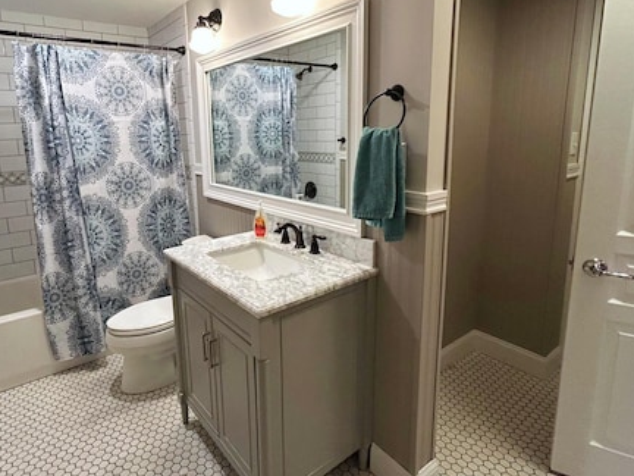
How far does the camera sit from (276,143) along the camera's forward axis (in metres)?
1.99

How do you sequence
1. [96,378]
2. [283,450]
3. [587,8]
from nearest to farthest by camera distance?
1. [283,450]
2. [587,8]
3. [96,378]

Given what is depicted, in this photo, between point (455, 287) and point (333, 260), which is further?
point (455, 287)

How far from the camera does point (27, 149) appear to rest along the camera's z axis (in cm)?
191

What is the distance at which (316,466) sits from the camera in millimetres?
1564

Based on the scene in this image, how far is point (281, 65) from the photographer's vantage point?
1.79 metres

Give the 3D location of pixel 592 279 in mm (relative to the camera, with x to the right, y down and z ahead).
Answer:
(980, 134, 1549)

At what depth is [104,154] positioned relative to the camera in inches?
85.4

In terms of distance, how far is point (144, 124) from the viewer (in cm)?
228

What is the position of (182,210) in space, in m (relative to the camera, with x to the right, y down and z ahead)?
(-0.98, -0.21, 2.60)

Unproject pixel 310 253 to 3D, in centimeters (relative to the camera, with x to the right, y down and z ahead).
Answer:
(-4, 6, 169)

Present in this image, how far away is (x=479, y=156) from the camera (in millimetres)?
2259

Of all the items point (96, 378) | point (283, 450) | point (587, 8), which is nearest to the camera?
point (283, 450)

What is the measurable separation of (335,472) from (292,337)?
797 mm

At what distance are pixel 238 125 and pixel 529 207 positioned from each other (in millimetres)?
1711

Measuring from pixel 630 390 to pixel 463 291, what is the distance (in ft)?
3.02

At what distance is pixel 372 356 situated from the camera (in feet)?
5.35

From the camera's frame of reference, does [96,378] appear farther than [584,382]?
Yes

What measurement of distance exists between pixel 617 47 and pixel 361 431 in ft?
5.54

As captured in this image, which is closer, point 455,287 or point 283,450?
point 283,450

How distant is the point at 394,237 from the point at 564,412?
1.03 metres

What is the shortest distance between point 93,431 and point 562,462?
6.87ft

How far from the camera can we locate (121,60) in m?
2.09
